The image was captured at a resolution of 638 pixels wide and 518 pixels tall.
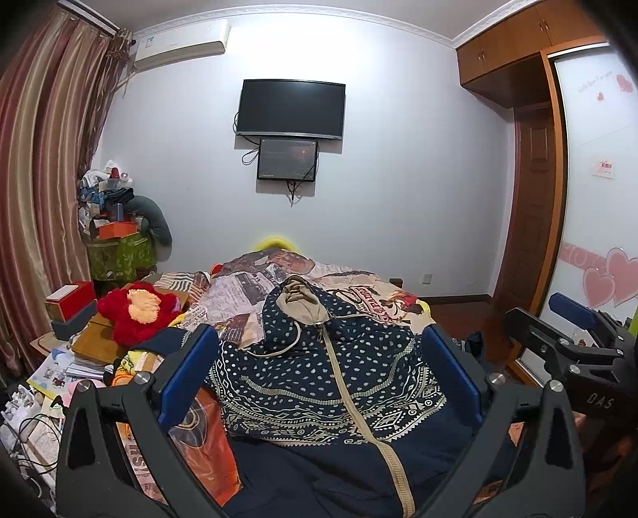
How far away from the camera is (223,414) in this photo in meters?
0.345

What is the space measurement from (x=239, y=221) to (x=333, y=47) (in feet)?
5.121

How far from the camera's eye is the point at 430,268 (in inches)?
77.45

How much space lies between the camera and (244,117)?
1.433m

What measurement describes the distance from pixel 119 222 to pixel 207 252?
0.732 meters

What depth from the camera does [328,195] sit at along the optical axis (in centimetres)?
171.0

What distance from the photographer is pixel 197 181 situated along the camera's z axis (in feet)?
5.167

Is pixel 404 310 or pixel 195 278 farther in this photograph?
pixel 195 278

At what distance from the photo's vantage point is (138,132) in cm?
138.1

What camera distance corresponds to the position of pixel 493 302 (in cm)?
198.6

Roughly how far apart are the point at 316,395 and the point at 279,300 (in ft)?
1.087

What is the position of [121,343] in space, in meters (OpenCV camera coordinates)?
(-0.547, 0.239, 0.475)

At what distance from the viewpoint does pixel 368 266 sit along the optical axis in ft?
6.222

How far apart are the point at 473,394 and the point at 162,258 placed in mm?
2101

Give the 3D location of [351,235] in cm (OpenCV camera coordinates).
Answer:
(23.6, -15.6, 181.1)

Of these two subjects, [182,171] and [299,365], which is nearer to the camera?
[299,365]

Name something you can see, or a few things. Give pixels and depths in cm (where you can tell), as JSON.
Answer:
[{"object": "newspaper-print quilt", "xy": [247, 295], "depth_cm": 81.6}, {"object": "beige-lined hood", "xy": [301, 299]}, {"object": "cream zipper", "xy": [347, 398], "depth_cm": 38.0}]

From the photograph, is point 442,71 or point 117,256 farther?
point 442,71
